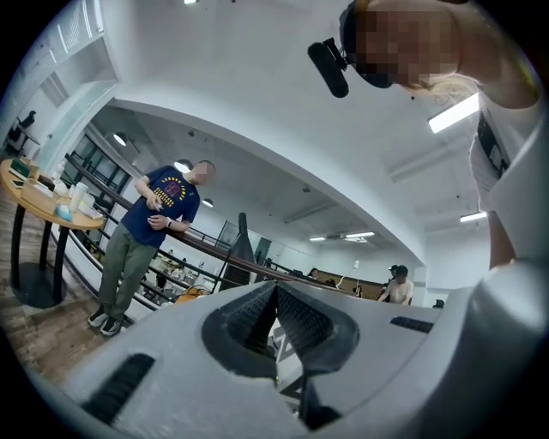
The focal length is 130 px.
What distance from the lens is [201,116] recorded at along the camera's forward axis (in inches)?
44.71

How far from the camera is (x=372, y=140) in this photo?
182.4cm

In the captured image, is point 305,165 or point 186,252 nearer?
point 305,165

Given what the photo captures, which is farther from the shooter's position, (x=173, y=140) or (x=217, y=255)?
(x=173, y=140)

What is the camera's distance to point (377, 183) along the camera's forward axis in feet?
6.51

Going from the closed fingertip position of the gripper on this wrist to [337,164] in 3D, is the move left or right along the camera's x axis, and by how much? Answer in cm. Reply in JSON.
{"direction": "right", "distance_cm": 91.2}

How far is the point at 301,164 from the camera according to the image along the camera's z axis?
1423 millimetres

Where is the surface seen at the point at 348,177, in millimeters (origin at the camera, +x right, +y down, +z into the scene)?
(1106, -614, 1695)

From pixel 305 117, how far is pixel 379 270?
5.44 metres

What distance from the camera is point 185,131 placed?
9.584ft

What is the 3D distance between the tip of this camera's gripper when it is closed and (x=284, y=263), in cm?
644.0

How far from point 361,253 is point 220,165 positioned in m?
6.61

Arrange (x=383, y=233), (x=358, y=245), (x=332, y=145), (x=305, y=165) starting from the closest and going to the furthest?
1. (x=305, y=165)
2. (x=332, y=145)
3. (x=383, y=233)
4. (x=358, y=245)

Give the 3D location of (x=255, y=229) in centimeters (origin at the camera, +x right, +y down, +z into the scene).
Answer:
(-88.9, 52.2, 623.1)

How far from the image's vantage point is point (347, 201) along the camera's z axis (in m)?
1.62

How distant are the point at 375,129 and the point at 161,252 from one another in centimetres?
338.8

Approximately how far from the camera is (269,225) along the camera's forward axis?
6.38 m

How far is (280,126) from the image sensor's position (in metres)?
1.46

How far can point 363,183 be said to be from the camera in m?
1.80

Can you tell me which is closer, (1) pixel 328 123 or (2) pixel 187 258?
(1) pixel 328 123

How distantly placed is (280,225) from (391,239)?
4837mm

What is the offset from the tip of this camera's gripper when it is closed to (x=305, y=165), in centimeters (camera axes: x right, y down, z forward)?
(37.5, -69.1, 133.1)

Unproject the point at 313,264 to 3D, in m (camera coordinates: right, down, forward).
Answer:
(2.061, 2.363, 6.273)

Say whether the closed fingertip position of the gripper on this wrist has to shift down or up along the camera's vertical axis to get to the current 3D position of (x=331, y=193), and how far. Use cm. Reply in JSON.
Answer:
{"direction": "up", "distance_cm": 39.1}

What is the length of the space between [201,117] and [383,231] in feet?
10.62

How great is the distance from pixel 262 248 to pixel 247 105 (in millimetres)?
5996

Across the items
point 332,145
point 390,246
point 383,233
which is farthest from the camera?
point 390,246
